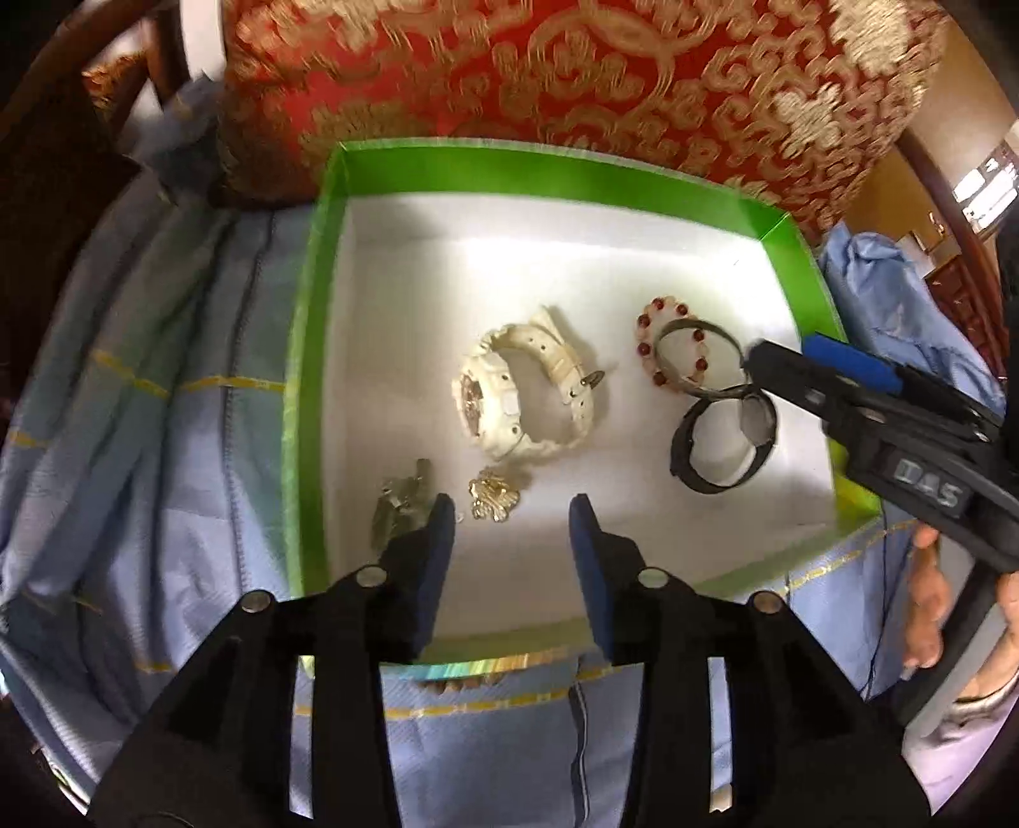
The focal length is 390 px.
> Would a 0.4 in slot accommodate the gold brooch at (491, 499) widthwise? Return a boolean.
False
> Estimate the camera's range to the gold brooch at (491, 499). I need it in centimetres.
Its depth is about 16.5 cm.
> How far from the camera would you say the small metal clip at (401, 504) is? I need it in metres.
0.158 m.
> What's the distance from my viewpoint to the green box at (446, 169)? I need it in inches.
It's about 6.3 in away.
